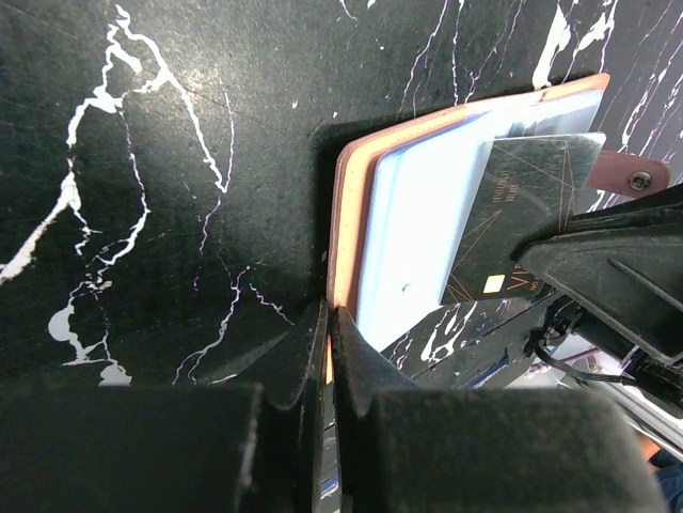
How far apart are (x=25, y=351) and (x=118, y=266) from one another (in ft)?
0.089

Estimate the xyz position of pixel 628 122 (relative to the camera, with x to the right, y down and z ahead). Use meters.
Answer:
(0.177, -0.082, 0.248)

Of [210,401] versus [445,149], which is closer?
[210,401]

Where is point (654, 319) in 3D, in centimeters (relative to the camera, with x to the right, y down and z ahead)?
(13.8, 2.5, 17.7)

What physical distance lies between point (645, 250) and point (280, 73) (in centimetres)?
16.1

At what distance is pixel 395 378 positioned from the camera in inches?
3.30

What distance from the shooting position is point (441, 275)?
0.185 m

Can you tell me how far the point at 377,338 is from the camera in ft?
0.556

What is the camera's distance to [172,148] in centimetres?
8.7

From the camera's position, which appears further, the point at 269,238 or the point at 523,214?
the point at 523,214

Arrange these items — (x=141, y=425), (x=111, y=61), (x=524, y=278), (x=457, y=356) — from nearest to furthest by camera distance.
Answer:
(x=141, y=425)
(x=111, y=61)
(x=524, y=278)
(x=457, y=356)

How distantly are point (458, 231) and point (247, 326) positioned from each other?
94 millimetres

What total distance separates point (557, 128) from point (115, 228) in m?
0.173

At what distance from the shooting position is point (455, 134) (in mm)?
131

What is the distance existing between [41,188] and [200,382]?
0.256ft

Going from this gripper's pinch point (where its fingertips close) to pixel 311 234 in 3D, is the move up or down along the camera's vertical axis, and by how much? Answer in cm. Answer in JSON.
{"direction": "up", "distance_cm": 2.6}

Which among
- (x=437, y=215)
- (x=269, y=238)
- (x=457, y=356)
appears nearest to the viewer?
(x=269, y=238)

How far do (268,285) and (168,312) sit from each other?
0.031 metres

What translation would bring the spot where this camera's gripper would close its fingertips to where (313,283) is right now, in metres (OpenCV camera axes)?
(-0.005, -0.011, -0.007)

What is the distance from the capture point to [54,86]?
0.069 meters

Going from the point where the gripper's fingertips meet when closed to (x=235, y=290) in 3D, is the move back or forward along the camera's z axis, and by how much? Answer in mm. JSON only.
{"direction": "back", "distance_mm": 28}

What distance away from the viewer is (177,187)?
0.304 ft

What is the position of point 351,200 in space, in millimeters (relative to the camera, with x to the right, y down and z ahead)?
(5, -17, 118)

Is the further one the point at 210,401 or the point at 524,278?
the point at 524,278

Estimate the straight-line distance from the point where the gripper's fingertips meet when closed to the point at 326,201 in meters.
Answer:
0.044

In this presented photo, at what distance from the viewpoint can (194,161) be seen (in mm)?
92

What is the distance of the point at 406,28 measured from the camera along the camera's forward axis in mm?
108
